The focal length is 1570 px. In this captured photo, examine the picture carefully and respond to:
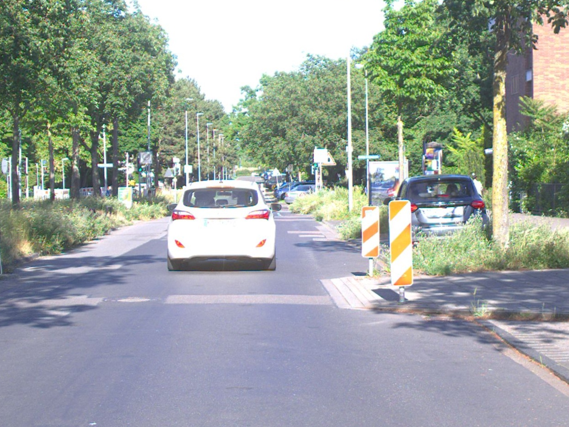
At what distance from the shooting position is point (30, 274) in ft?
83.4

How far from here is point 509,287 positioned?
20.1 metres

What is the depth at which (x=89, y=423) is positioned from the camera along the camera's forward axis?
9.71 meters

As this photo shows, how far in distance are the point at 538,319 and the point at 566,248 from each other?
7440mm

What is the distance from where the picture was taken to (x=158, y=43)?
242 feet

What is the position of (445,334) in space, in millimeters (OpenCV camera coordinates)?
(1579, 1174, 15464)

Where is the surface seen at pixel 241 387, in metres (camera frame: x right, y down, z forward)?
(-0.31, 1.24, 11.34)

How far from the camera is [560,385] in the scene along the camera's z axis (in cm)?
1189

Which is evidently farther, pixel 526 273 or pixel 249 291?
pixel 526 273

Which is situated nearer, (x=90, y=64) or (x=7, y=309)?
(x=7, y=309)

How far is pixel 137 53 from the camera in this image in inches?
2530

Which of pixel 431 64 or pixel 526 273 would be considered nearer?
pixel 526 273

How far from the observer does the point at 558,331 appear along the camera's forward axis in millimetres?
15690

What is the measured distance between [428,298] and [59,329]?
203 inches

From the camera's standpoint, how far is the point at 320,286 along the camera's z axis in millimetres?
21664

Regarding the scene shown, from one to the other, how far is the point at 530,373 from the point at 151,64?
53188 millimetres

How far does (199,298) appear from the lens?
64.2 ft

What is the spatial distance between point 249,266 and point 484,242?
396 cm

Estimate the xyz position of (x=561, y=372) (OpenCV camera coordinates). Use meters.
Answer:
(2.24, 1.28, 12.75)

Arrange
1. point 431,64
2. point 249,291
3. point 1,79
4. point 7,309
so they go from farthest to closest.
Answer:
1. point 1,79
2. point 431,64
3. point 249,291
4. point 7,309

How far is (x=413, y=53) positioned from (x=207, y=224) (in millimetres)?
17094

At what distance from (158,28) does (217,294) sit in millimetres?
47113

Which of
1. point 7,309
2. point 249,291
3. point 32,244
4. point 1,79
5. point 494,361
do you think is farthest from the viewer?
point 1,79
